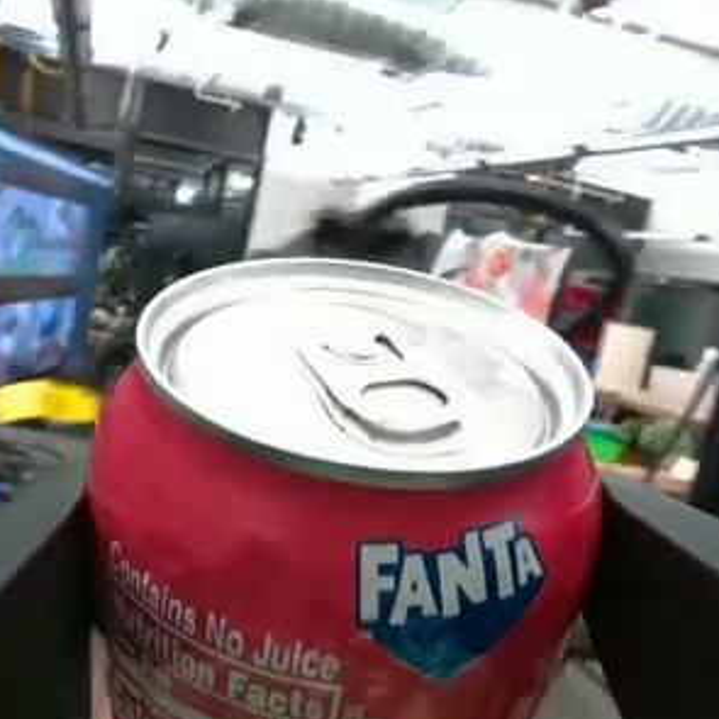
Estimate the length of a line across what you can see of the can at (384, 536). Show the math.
Actual size ~ 5.6 cm
Opposite edges: (98, 536), (598, 536)
Apparent size = 598 - 98 = 500 px
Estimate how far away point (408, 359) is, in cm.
9.4
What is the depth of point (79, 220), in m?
1.401
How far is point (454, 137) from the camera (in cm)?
506.8
